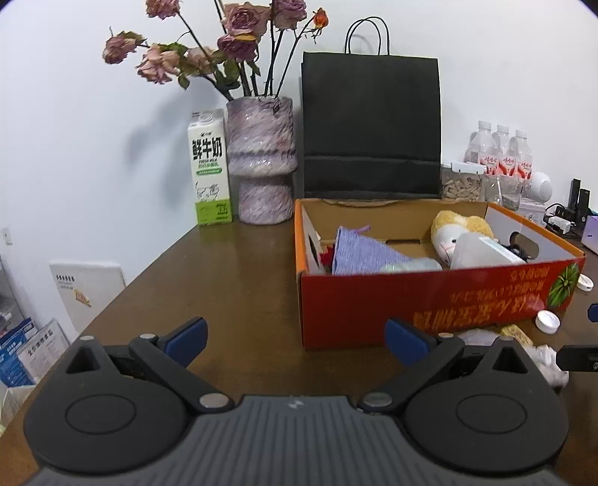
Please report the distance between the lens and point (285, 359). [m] 0.212
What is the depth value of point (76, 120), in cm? 57.3
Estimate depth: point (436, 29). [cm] 42.9
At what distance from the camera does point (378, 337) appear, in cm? 21.1
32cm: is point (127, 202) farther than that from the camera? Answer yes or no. yes
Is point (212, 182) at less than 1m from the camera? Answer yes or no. yes
